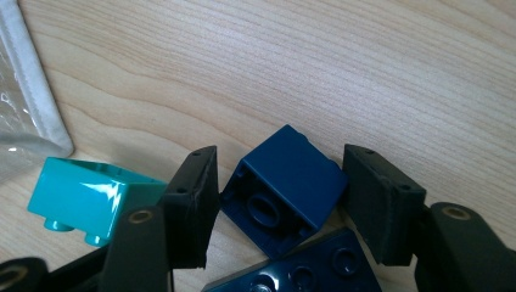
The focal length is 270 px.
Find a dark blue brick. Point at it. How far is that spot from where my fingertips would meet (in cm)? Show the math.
Where the fingertips would meet: pixel (278, 161), depth ≈ 11.2 cm
Dark blue brick: pixel (285, 189), depth ≈ 7.7 cm
Ahead = object depth − fingertip depth = 7.7 − 11.2 = -3.5 cm
Right of the fingertips ≈ -0.1 cm
Down from the fingertips ≈ 0.6 cm
Total distance = √(ahead² + right² + down²) = √((-3.5)² + (-0.1)² + 0.6²) = 3.6 cm
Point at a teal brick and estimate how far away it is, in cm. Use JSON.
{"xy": [84, 197], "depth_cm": 8.4}
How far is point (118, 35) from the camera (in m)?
0.13
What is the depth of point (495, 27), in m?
0.11
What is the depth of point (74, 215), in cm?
8.4
